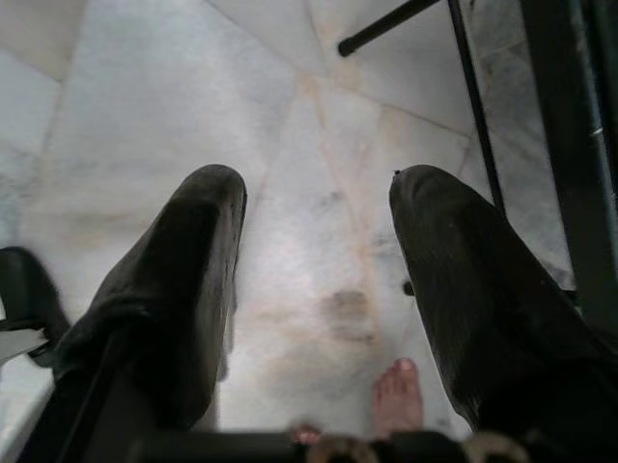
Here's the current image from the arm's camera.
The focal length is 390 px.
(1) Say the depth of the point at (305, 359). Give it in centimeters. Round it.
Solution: 70
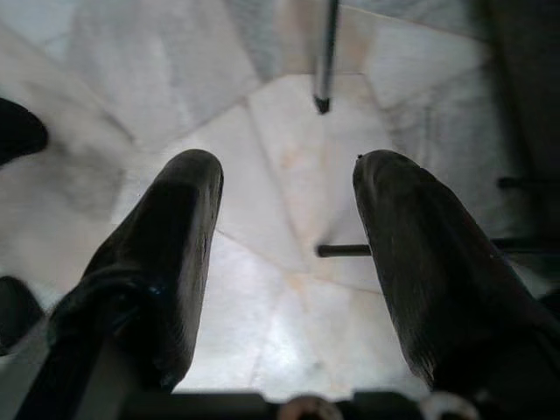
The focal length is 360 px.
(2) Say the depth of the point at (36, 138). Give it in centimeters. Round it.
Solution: 56
